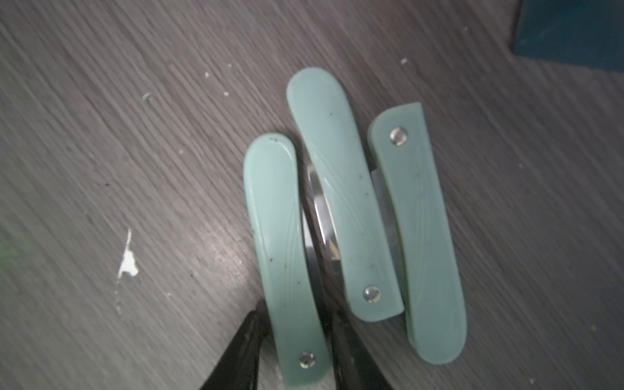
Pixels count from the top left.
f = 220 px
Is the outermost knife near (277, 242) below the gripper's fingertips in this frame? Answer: No.
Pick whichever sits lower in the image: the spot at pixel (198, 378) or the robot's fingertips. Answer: In the image, the spot at pixel (198, 378) appears lower than the robot's fingertips.
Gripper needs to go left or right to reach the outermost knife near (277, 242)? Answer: Going by the photo, left.
